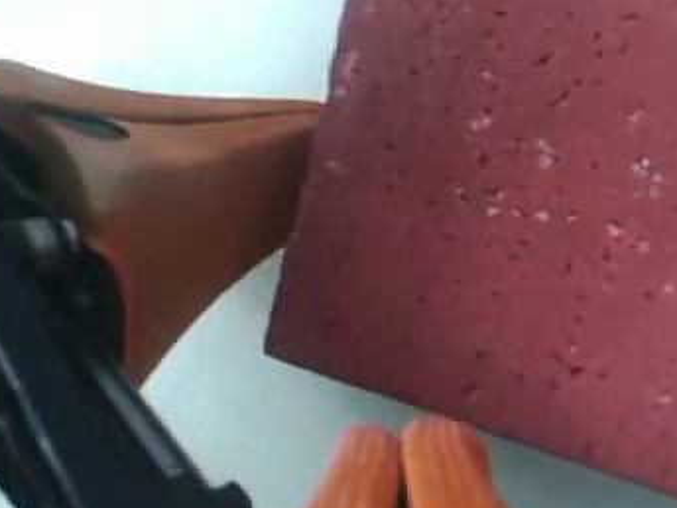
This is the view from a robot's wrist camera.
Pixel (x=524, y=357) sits 17 cm from the camera.
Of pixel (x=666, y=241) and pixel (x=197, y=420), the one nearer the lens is pixel (x=666, y=241).
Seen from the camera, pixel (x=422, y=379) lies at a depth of 18 cm.
